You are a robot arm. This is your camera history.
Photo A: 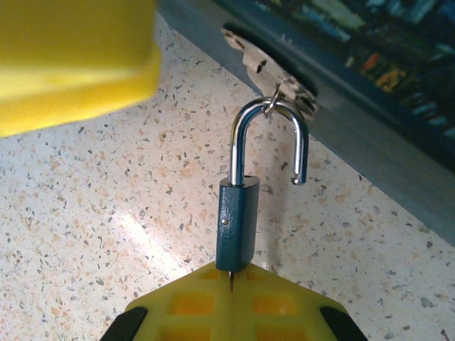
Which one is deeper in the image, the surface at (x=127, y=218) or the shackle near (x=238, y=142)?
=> surface at (x=127, y=218)
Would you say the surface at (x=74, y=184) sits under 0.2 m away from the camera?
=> yes
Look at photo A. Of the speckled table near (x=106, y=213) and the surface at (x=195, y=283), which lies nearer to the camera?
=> surface at (x=195, y=283)
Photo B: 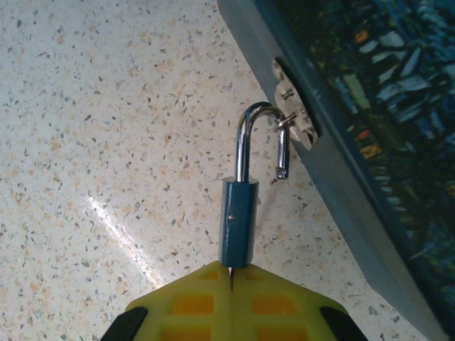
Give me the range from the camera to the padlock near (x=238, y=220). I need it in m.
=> 0.08
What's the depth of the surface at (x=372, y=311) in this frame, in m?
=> 0.12
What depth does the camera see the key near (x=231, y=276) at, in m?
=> 0.08
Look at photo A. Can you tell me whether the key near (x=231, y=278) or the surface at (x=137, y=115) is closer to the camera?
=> key near (x=231, y=278)
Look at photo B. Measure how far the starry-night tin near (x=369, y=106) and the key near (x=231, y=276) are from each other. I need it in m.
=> 0.06
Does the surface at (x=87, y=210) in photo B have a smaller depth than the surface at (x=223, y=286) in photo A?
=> no
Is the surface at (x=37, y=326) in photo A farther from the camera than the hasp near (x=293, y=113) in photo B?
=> yes
